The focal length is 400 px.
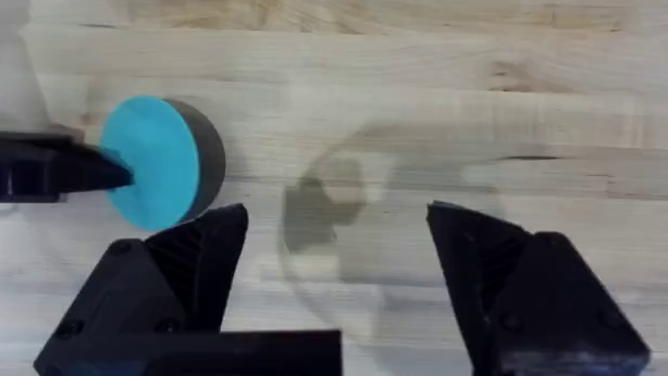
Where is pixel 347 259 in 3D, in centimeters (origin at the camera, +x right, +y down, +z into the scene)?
(1.2, 6.5, 36.5)

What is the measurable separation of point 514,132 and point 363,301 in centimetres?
20.4

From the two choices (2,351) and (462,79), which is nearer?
(462,79)

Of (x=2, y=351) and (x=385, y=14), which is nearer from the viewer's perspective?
(x=385, y=14)

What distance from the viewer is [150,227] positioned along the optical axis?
1.131ft

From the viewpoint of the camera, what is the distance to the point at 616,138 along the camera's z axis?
0.351m

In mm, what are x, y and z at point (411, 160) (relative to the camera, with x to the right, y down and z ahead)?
(70, -25, 358)

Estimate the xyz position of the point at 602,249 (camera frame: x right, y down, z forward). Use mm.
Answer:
(241, 55, 358)

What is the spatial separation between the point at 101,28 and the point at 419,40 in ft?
0.941

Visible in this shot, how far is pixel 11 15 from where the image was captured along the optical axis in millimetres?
360

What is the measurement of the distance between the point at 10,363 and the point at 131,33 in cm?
33.3

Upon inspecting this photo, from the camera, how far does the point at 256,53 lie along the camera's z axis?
35.6 cm

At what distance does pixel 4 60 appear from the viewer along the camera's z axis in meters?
0.363

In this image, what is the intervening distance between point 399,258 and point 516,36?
0.222 meters

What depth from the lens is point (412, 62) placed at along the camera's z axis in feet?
1.156

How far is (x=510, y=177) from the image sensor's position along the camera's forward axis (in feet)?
1.169

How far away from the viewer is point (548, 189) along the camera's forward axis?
356mm

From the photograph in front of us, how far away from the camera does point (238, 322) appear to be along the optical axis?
372mm

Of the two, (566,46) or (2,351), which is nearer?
(566,46)

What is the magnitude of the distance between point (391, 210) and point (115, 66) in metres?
0.282

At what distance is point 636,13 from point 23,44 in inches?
21.60
